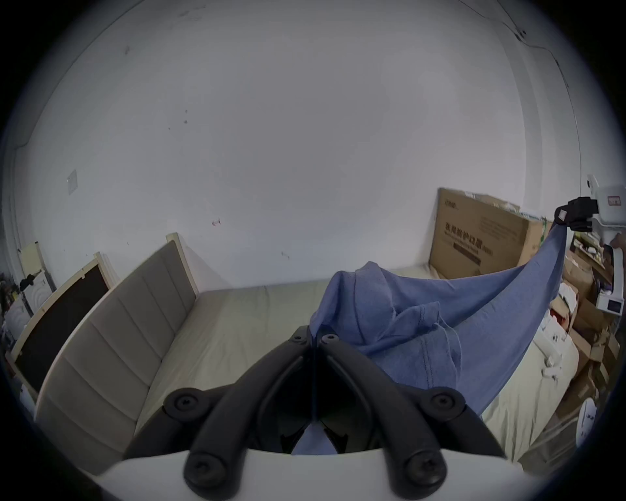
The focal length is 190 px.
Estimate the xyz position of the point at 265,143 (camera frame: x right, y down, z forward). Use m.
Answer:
(-0.215, -0.490, 0.730)

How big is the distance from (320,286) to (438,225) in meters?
0.813

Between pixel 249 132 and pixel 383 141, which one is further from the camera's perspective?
pixel 383 141

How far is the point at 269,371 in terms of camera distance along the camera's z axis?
2.52 inches

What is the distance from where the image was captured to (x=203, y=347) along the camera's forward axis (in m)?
0.614

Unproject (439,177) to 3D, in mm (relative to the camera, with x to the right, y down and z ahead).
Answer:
(744, -435, 875)

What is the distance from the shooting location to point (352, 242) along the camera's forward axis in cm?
98.7

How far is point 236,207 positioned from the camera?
2.749ft

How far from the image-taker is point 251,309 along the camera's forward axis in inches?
33.16

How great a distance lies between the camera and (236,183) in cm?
79.0

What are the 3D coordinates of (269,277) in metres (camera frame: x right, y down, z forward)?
(-0.247, 0.145, 1.015)

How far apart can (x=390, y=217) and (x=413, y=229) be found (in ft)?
0.633

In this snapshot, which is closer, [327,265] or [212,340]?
[212,340]

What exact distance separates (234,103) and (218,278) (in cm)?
92.7

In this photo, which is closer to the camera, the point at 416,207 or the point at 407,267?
the point at 416,207

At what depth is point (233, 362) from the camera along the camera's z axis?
1.853ft

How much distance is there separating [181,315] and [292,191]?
2.724 feet

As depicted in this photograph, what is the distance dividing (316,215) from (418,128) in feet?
2.429

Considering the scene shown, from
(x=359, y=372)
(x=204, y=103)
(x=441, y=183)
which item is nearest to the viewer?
(x=359, y=372)

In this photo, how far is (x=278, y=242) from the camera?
940 millimetres

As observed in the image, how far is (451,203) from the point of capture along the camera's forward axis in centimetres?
83.5

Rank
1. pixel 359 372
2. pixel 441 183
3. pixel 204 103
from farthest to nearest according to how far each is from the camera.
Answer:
pixel 441 183
pixel 204 103
pixel 359 372

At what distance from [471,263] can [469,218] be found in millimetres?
234
